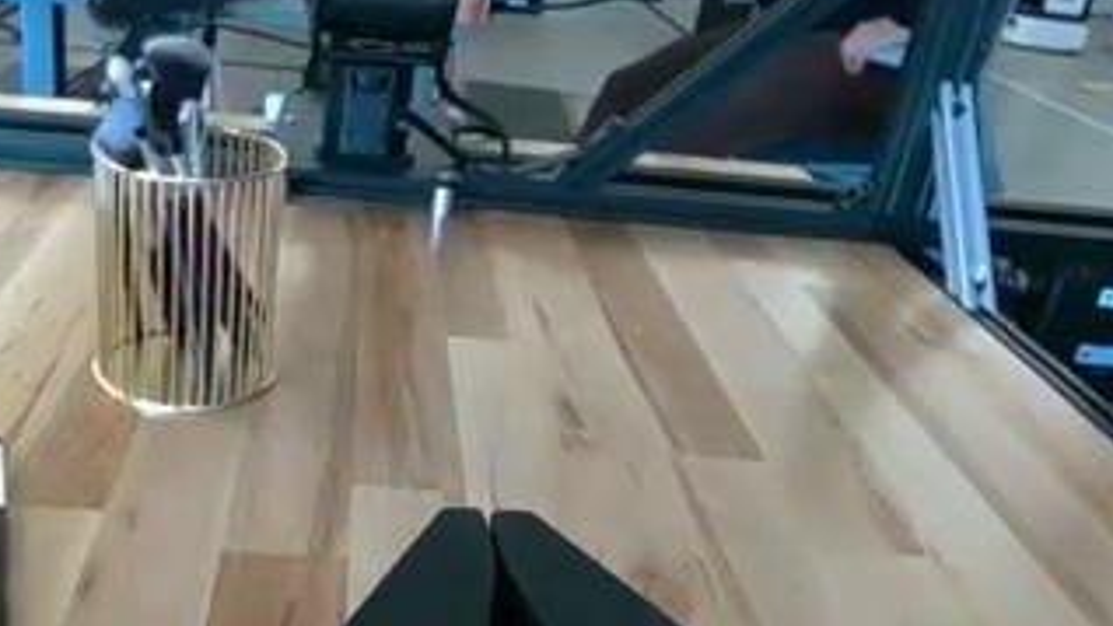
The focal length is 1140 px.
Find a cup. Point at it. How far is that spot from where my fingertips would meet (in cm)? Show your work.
Where the fingertips would meet: at (505, 572), depth ≈ 11.0 cm
Cup: at (190, 264), depth ≈ 44.6 cm
Ahead = object depth − fingertip depth = 44.6 − 11.0 = 33.6 cm
Right of the fingertips ≈ -9.2 cm
Down from the fingertips ≈ -6.3 cm
Distance = √(ahead² + right² + down²) = √(33.6² + (-9.2)² + (-6.3)²) = 35.4 cm
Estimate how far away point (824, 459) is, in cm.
49.1
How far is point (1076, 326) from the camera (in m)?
0.808
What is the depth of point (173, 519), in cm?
40.6
